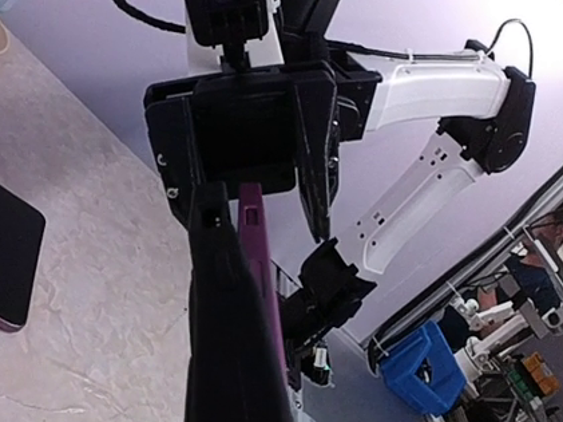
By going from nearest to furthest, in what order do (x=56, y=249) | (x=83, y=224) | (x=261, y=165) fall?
(x=261, y=165), (x=56, y=249), (x=83, y=224)

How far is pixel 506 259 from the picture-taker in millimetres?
812

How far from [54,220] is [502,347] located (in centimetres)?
140.0

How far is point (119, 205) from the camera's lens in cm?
54.1

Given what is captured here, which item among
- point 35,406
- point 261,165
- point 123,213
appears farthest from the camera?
point 123,213

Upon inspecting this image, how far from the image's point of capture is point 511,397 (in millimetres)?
3565

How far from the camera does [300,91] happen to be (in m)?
0.215

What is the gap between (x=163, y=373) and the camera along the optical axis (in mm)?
390

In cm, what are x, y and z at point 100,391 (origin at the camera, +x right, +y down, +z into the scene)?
(-13.2, 13.4, 31.5)

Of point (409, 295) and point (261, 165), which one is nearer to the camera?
point (261, 165)

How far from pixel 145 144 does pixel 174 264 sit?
30.1cm

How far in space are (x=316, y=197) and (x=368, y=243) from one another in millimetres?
428

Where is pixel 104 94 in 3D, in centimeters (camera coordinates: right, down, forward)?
(-29.4, -19.7, 74.0)

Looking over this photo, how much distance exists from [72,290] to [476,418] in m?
4.226

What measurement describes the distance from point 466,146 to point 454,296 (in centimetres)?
36.3

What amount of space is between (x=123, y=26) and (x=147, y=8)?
5.0 cm

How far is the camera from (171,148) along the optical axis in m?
0.224

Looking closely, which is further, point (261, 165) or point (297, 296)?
point (297, 296)

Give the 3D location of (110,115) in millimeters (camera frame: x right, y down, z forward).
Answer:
(-287, -162, 751)

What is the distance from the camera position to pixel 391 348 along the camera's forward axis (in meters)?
0.869

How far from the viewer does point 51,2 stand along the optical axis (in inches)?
27.07

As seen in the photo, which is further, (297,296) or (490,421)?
(490,421)

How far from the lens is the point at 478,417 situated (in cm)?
369.2
